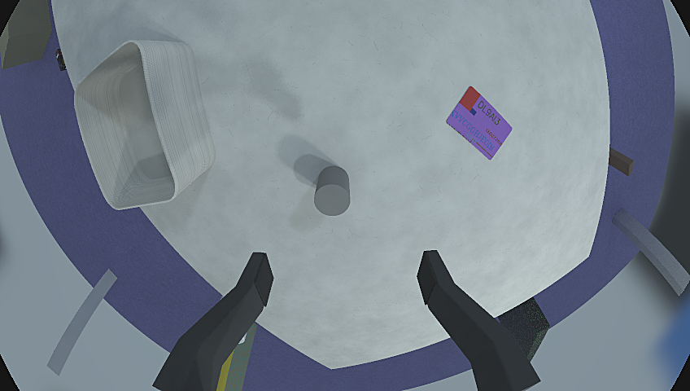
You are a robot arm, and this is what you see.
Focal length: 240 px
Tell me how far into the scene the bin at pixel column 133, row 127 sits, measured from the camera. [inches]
approx. 8.9 inches
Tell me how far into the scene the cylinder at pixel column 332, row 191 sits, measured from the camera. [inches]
approx. 9.0 inches
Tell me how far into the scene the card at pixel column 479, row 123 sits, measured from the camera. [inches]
approx. 9.4 inches
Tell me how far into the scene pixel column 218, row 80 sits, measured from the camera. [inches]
approx. 8.4 inches
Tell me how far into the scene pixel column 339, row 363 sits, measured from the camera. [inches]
approx. 21.3 inches
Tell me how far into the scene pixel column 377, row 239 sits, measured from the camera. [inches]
approx. 12.5 inches
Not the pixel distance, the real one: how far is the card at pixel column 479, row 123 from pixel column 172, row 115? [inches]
approx. 13.0 inches
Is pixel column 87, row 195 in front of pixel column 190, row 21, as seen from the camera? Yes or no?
no
